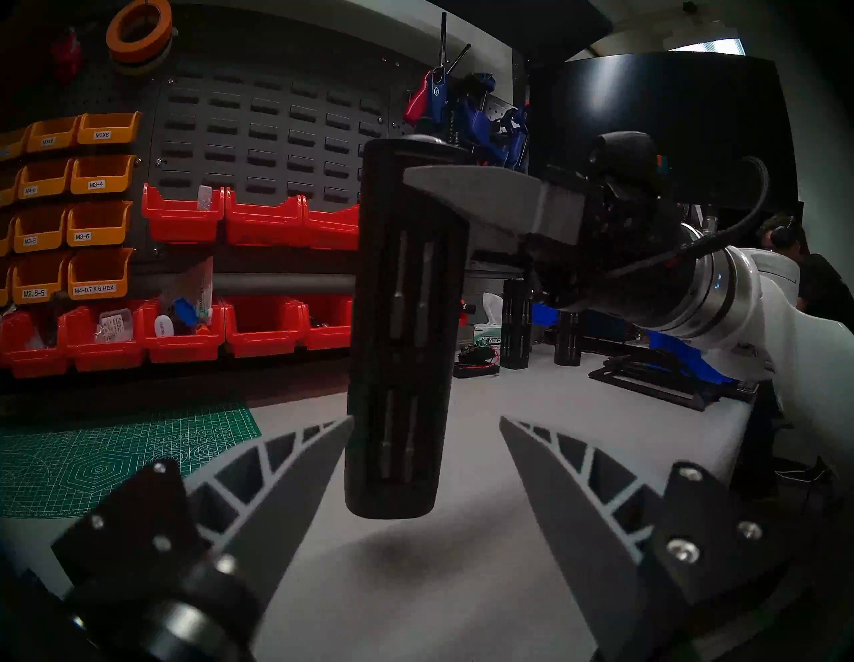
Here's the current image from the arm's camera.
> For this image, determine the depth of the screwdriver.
0.163 m from the camera.
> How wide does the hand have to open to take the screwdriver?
Approximately 0.054 m.
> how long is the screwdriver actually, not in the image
I'd guess 0.200 m.
